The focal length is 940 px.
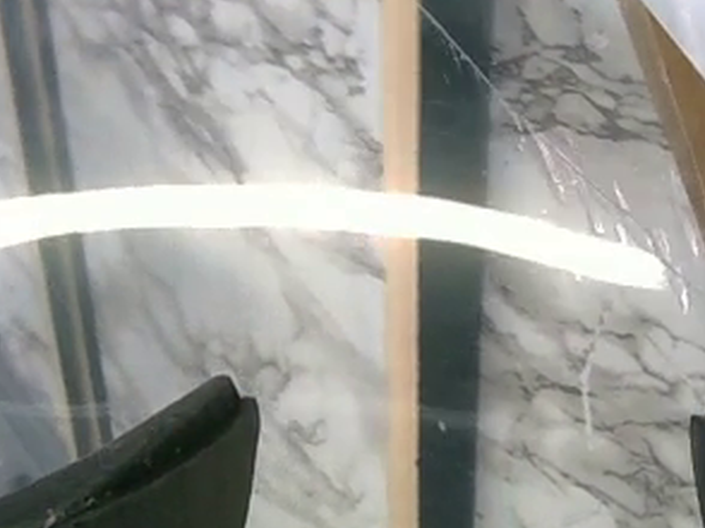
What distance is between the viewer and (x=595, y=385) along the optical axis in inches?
9.19

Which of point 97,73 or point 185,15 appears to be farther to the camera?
point 97,73

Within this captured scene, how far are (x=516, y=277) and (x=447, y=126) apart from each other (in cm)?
4.6

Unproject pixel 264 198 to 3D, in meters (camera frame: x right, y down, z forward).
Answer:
(-0.031, -0.024, 0.353)

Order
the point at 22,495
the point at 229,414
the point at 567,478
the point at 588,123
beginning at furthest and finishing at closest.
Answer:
the point at 567,478, the point at 588,123, the point at 229,414, the point at 22,495

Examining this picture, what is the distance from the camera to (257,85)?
33.6 cm

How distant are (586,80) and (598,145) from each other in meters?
0.015

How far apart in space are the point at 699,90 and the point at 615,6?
31 mm

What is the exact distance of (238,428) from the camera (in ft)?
0.463

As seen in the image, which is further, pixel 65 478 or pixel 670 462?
pixel 670 462

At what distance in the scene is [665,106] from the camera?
7.52 inches

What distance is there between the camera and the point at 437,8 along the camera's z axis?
0.247 meters

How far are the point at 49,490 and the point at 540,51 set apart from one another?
158 millimetres

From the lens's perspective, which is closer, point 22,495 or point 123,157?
point 22,495

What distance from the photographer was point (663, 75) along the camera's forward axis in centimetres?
18.8

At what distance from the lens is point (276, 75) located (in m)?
0.324

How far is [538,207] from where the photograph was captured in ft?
0.771

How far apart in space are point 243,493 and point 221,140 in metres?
0.239

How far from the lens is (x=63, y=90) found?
1.633 feet

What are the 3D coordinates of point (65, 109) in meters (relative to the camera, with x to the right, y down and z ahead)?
(-0.141, -0.077, 0.501)

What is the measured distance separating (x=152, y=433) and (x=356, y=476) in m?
0.234

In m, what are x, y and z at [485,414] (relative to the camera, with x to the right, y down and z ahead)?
(0.039, 0.044, 0.275)

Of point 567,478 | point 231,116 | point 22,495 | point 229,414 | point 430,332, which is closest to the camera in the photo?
point 22,495
